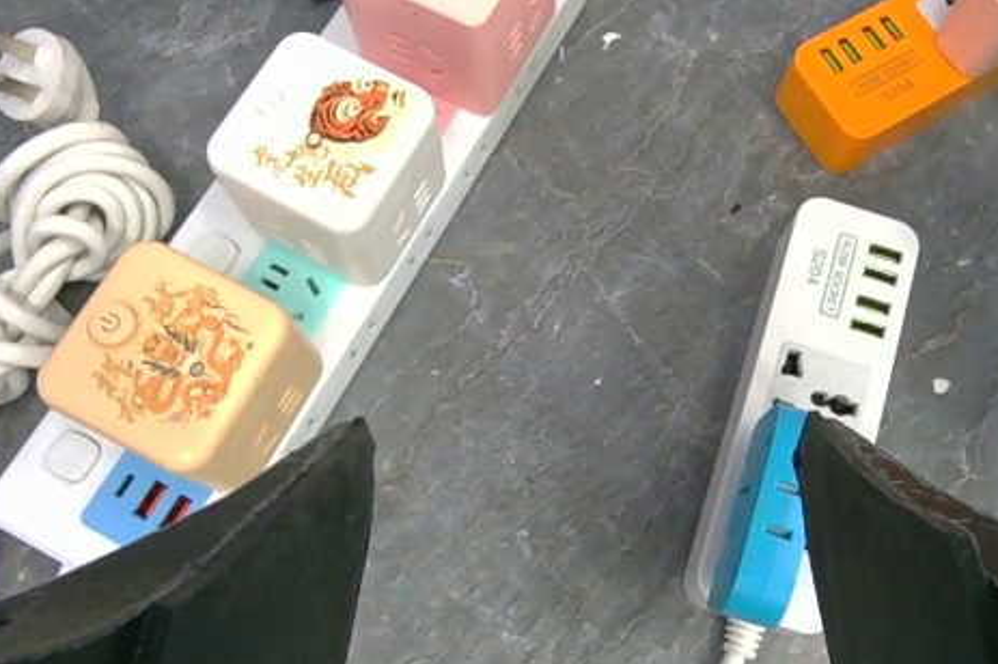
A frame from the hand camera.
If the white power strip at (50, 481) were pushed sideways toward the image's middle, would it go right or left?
Right
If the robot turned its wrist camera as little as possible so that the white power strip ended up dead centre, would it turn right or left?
Left
